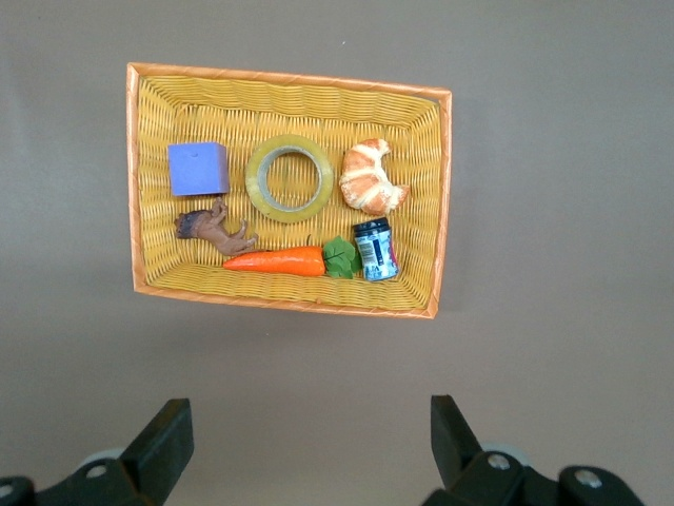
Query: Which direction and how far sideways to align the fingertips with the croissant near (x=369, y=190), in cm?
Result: Right 5.2 cm.
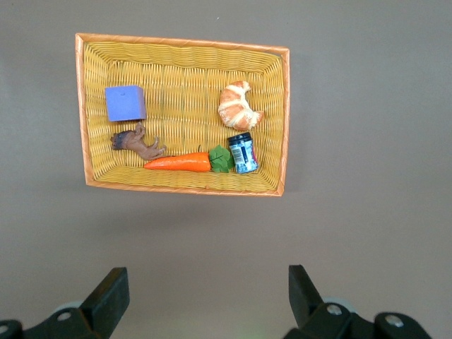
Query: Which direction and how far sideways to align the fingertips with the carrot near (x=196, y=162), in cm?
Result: Left 4.9 cm.
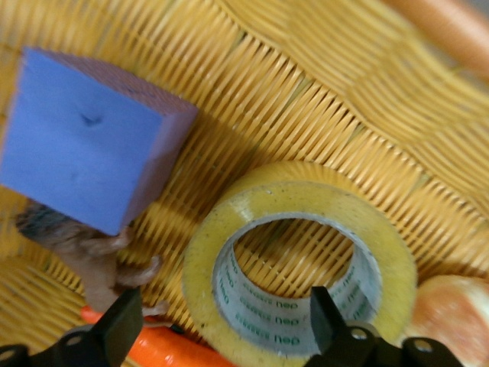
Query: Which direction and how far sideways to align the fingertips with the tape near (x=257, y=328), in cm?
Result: Right 1.7 cm.
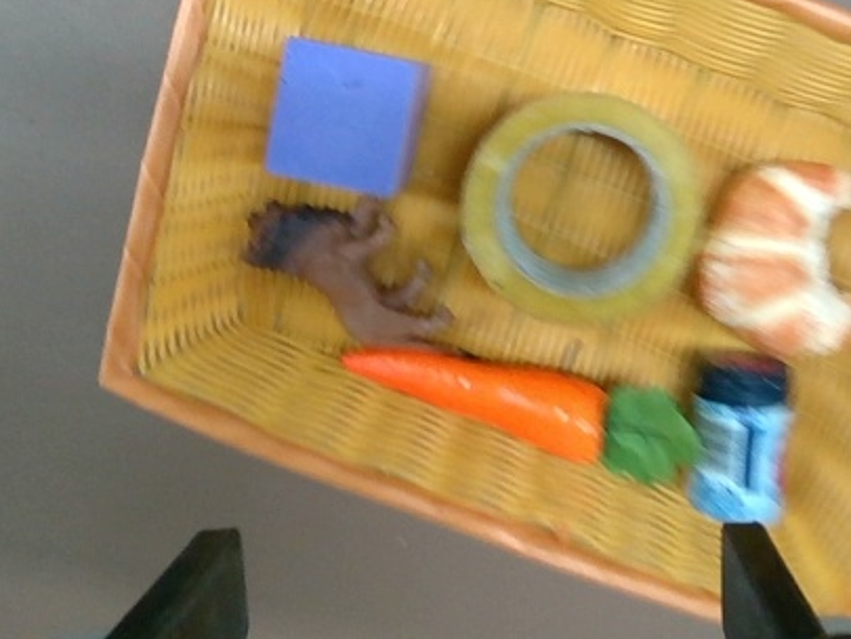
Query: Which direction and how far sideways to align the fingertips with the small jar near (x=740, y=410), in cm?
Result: Right 11.1 cm.
